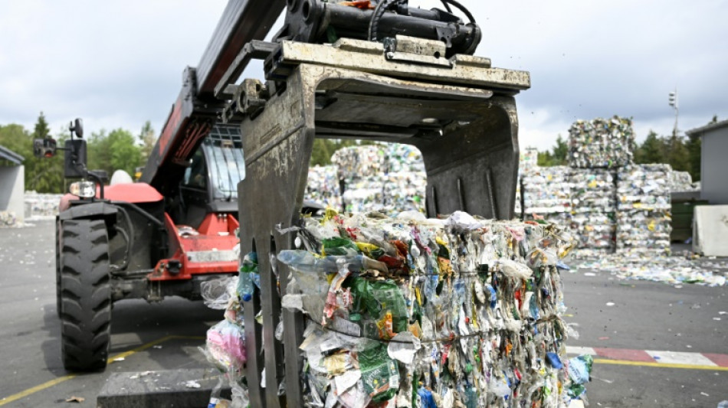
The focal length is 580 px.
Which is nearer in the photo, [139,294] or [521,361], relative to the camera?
[521,361]

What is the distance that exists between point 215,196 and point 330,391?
15.5 ft

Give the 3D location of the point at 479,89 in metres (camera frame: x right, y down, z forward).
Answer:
(0.54, -0.54, 2.71)

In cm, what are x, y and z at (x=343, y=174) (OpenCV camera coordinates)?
(-52, -75, 1481)

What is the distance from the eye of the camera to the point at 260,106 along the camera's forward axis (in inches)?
109

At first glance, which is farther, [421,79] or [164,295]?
[164,295]

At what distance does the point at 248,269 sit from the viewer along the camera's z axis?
302 centimetres

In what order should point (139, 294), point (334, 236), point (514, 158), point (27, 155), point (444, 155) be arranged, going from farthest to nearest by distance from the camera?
point (27, 155) → point (139, 294) → point (444, 155) → point (514, 158) → point (334, 236)

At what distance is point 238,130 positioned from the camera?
7164mm

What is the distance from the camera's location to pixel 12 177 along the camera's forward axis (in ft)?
107

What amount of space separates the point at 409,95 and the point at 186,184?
521 cm

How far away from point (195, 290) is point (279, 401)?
11.4 feet

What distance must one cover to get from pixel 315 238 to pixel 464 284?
0.66m

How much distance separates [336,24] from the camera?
2.67m

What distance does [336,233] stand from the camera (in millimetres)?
2336

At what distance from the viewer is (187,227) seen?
6.70m

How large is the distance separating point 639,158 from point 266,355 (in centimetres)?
5557

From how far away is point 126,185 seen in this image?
7.05 m

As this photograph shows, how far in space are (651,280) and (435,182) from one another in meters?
8.54

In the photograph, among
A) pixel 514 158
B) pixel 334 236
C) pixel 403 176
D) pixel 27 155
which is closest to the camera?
pixel 334 236

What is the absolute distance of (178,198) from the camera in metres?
7.45

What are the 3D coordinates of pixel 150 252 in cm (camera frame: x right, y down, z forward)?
(-251, 57, 678)
